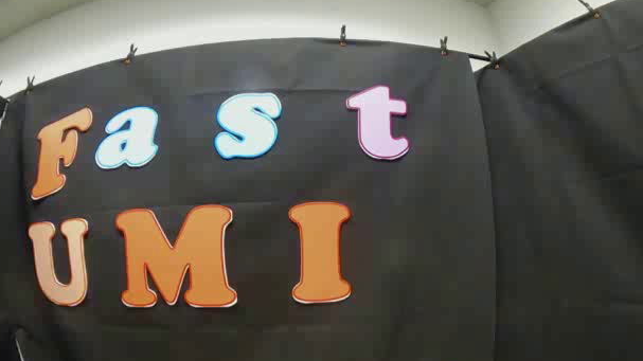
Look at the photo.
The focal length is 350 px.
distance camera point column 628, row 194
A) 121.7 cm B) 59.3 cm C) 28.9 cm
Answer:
B
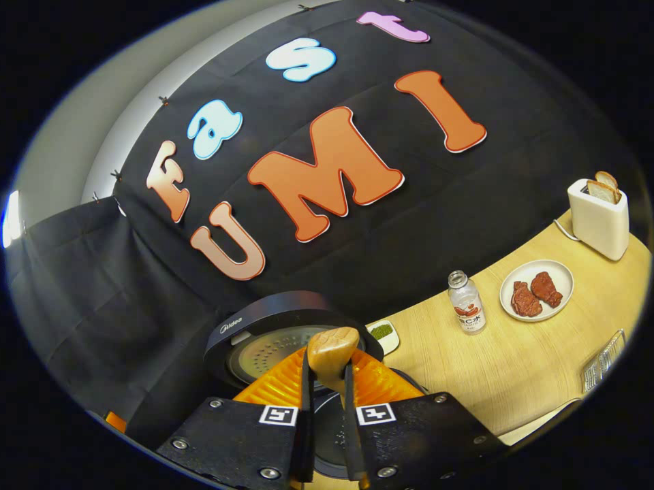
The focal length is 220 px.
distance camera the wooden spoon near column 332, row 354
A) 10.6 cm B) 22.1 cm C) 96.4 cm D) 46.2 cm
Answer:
A
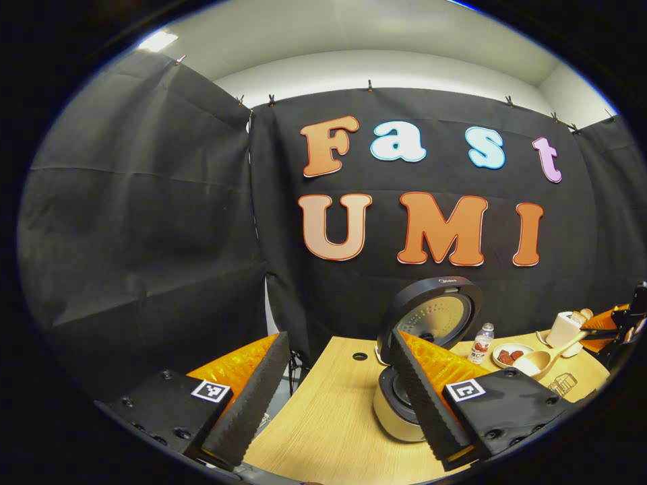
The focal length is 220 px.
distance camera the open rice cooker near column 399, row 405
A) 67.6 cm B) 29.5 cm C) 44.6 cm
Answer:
B
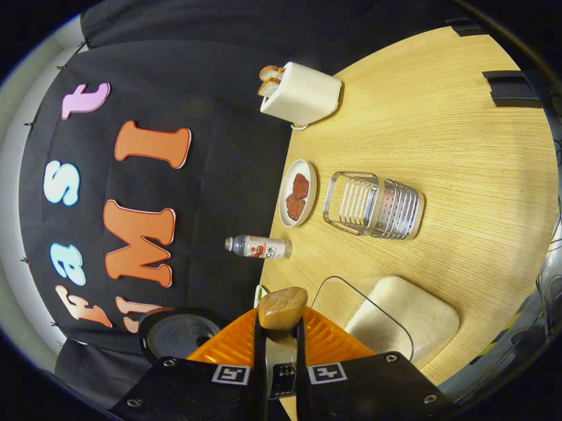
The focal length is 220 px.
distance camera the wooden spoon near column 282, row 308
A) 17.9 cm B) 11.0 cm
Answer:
B
